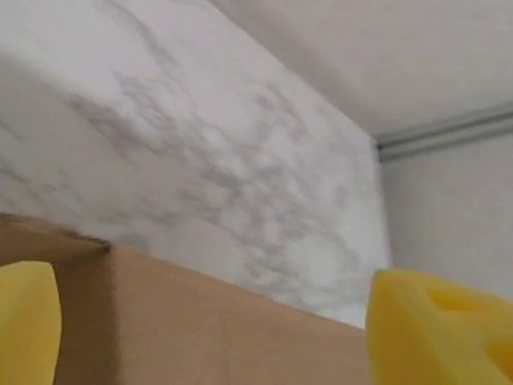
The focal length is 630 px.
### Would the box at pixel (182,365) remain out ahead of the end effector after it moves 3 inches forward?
no

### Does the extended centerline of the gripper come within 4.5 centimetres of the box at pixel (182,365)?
no

